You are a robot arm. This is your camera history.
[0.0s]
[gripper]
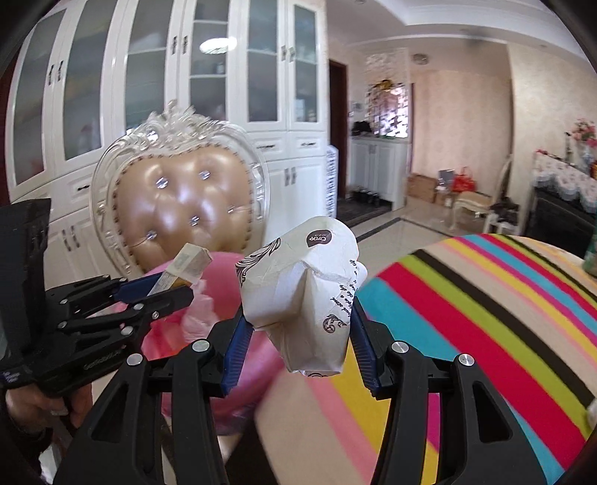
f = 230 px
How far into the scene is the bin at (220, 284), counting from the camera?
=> 34.7 centimeters
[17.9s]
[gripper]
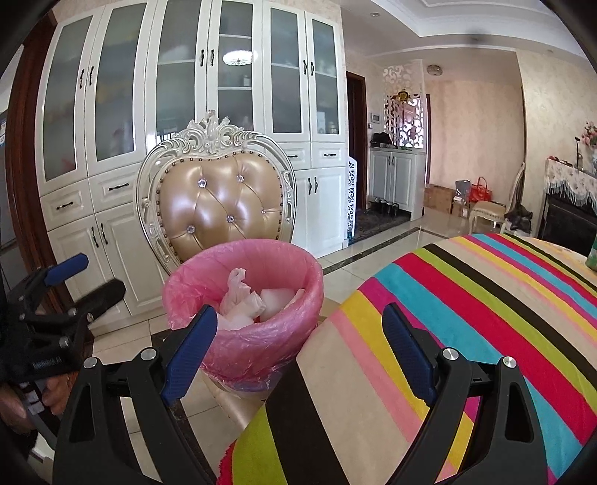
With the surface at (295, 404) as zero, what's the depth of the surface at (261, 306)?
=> 20.0 centimeters
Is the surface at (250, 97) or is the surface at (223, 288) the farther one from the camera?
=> The surface at (250, 97)
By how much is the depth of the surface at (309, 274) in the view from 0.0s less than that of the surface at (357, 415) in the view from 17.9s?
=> 5.8 centimeters
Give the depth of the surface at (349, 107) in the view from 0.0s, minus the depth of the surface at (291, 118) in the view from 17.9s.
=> 138.5 centimeters
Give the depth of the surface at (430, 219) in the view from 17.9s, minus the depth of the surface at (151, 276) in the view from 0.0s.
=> 284.4 centimeters
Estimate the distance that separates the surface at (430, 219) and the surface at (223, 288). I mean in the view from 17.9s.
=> 334.9 centimeters
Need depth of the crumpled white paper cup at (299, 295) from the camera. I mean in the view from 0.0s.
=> 9.7 centimeters
